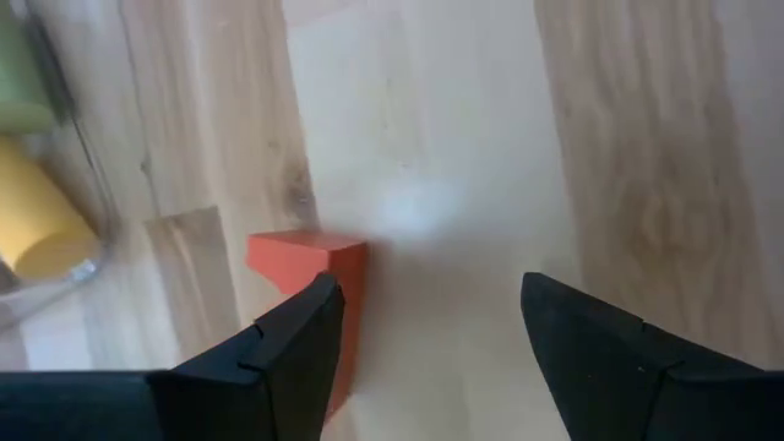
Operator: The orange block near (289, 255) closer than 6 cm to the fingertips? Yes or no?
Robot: Yes
